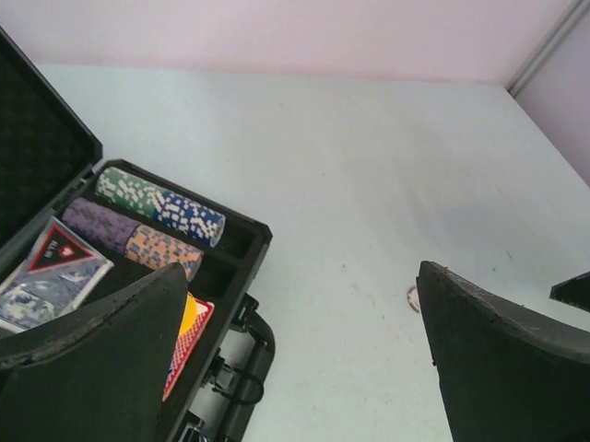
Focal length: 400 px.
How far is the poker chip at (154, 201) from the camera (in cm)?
41.8
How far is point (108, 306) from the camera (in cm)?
10.0
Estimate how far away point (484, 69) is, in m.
0.895
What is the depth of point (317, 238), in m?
0.536
